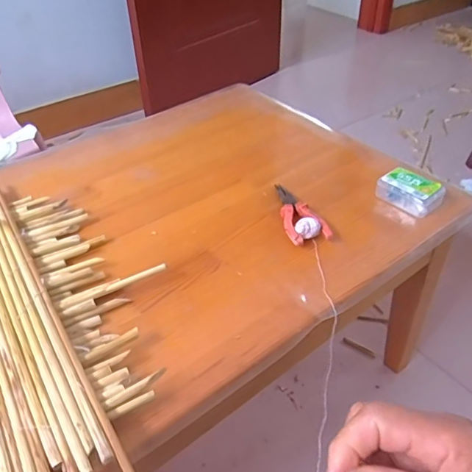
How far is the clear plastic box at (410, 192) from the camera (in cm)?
72.8
